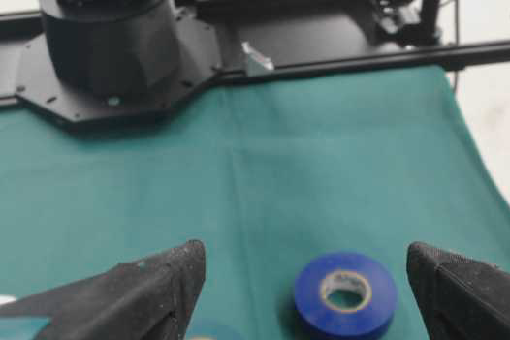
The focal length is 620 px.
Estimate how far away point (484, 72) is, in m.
2.281
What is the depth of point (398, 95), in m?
0.669
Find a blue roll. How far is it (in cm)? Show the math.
Pixel: (343, 326)
Edge pixels: (295, 300), (396, 300)
Size in pixels = 396 - 295 = 101 px
True size ≈ 7.5 cm
Depth = focal length · true size / size in pixels = 620 · 7.5 / 101 = 46.0 cm
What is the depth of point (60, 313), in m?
0.102
